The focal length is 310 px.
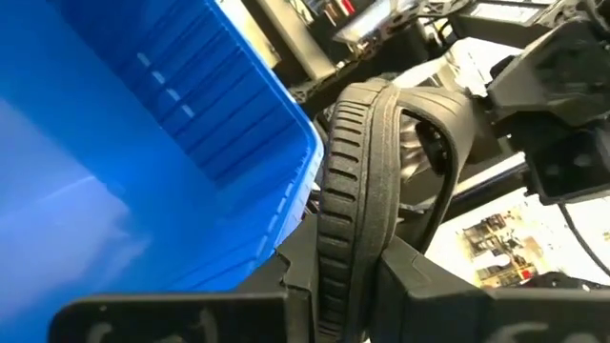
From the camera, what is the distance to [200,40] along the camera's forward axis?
0.419 m

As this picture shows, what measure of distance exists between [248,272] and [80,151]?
0.273 metres

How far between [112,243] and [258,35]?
71.9 cm

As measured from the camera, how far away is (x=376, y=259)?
0.076 metres

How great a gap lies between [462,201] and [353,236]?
588mm

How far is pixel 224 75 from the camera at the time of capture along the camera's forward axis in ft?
1.428

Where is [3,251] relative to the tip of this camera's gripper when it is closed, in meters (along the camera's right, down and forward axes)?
(-0.280, 0.049, 0.162)

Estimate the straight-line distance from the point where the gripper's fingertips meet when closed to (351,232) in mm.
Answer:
33

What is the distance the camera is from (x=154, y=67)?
444 mm

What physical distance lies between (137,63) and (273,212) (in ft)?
1.025

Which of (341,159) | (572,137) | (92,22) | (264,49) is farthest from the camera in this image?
(264,49)

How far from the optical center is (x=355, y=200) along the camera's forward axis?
78mm

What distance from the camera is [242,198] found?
471 mm

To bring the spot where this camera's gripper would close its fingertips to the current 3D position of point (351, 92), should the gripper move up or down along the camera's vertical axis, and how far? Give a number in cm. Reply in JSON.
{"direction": "up", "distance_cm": 4.4}

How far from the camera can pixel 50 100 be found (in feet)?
1.207

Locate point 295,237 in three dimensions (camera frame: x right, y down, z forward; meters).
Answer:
(-0.003, 0.017, 0.084)

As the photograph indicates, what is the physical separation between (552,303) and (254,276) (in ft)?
0.161

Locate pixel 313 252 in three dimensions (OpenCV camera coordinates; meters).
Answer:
(0.001, 0.019, 0.075)

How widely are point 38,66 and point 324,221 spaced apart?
47.1cm

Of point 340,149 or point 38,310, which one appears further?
point 38,310

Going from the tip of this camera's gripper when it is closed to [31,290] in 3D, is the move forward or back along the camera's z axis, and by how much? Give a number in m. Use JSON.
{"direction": "forward", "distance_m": 0.165}

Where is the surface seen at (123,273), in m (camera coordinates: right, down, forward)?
(-0.207, 0.112, 0.344)

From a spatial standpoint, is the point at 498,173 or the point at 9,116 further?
the point at 498,173

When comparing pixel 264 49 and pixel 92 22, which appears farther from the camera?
pixel 264 49

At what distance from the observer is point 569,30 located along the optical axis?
190 mm

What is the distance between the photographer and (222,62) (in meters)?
0.428

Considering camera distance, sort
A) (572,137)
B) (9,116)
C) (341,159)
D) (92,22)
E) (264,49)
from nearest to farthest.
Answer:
(341,159) < (572,137) < (9,116) < (92,22) < (264,49)
